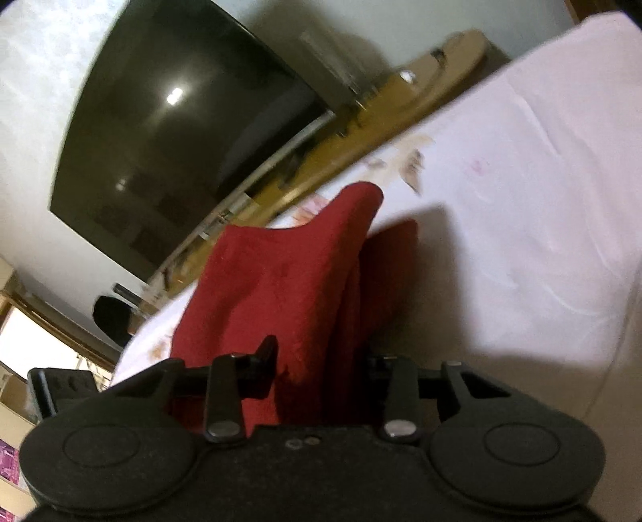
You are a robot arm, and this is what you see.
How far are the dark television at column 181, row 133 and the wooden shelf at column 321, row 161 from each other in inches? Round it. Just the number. 18
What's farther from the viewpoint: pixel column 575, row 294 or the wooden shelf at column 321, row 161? wooden shelf at column 321, row 161
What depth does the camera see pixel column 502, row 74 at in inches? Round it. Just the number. 10
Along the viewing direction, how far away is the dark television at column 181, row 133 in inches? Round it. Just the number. 30
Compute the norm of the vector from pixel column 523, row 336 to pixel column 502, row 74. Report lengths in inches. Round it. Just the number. 13
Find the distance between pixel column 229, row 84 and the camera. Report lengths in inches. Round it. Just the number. 26
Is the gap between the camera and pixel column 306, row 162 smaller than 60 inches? yes
